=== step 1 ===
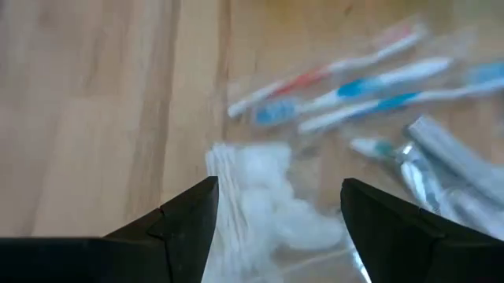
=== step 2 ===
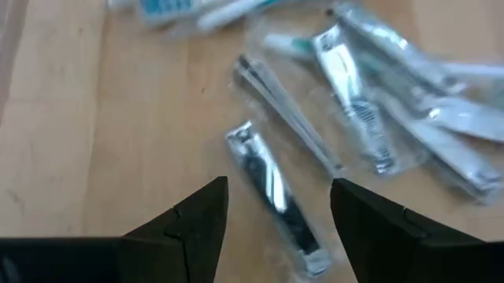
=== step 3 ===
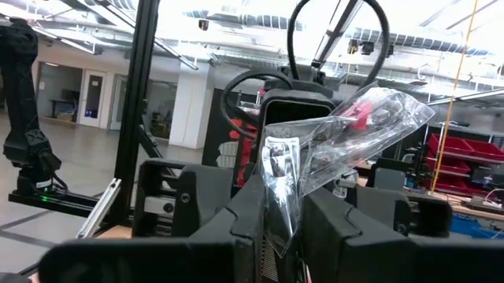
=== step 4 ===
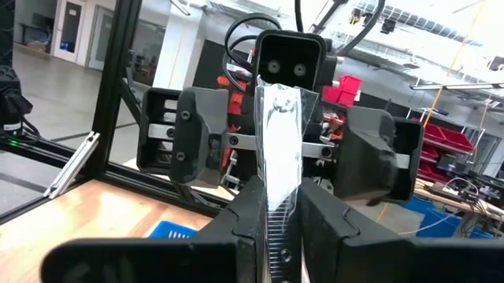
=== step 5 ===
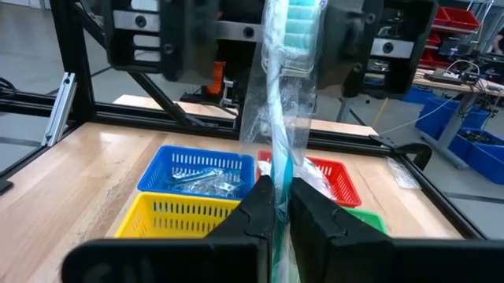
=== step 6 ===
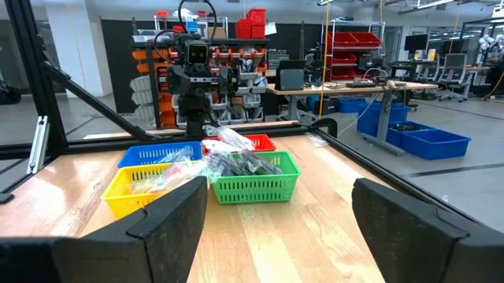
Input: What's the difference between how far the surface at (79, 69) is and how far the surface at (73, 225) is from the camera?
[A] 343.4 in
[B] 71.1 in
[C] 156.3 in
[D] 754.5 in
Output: [C] 156.3 in
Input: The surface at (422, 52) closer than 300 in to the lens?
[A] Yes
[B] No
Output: [A] Yes
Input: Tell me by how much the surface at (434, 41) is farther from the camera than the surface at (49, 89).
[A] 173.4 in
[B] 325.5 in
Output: [A] 173.4 in
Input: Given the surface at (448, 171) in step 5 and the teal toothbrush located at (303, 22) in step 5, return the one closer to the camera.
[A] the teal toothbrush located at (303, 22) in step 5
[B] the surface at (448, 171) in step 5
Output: [A] the teal toothbrush located at (303, 22) in step 5
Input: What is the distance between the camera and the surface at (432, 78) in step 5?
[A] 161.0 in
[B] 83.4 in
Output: [B] 83.4 in
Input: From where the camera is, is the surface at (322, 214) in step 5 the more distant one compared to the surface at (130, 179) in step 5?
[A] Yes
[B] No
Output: [B] No
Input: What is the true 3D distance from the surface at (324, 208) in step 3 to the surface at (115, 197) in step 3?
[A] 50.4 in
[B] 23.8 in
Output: [B] 23.8 in
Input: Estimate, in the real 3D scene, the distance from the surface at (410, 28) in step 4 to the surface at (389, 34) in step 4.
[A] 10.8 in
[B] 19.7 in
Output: [A] 10.8 in
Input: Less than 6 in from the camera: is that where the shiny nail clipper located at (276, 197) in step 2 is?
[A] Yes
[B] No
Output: [A] Yes
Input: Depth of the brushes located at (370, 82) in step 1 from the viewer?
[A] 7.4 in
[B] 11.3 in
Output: [A] 7.4 in
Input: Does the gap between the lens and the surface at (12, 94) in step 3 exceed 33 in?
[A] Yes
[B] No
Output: [B] No
